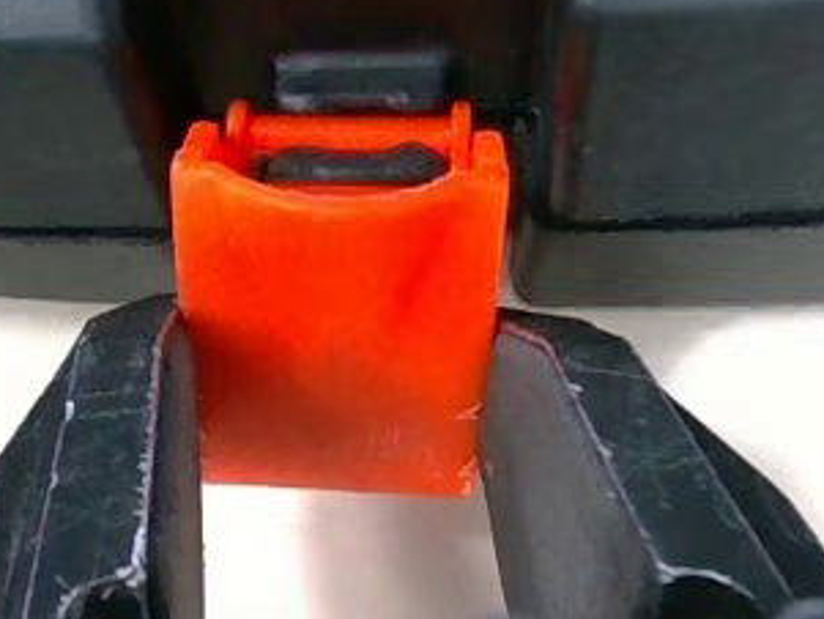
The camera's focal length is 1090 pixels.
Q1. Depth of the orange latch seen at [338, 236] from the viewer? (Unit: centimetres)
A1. 9.4 cm, roughly.

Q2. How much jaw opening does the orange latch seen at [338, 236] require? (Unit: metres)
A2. Something like 0.029 m.

